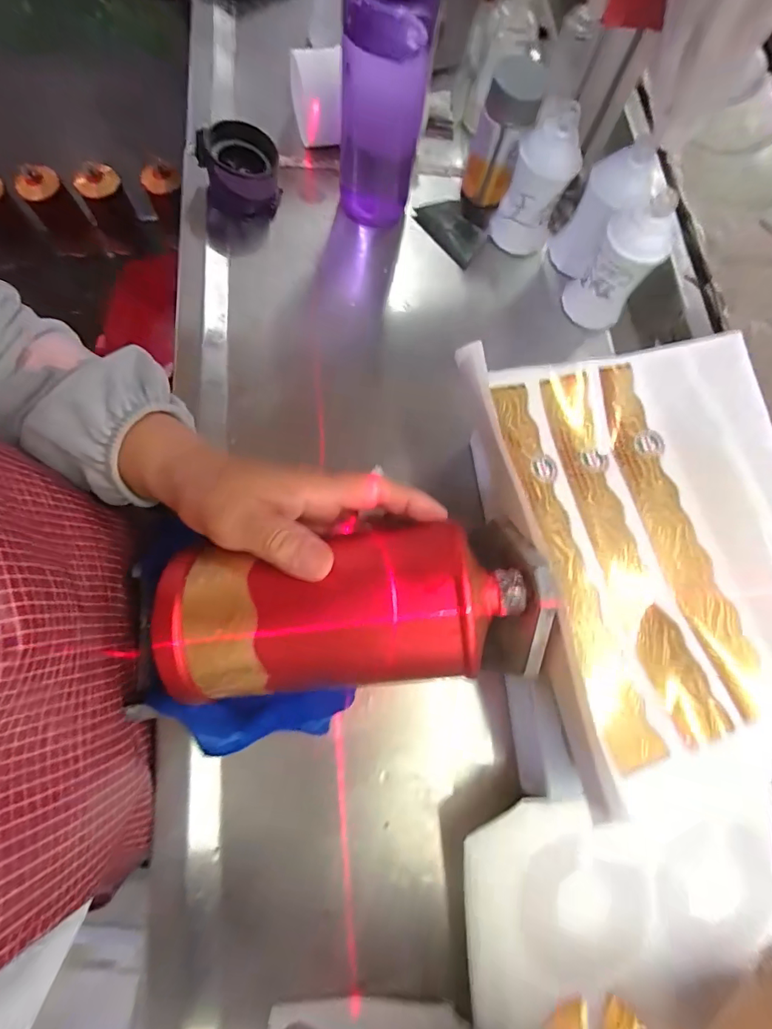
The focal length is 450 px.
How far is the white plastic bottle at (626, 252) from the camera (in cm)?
41.9
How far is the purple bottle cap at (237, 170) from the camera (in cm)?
43.8
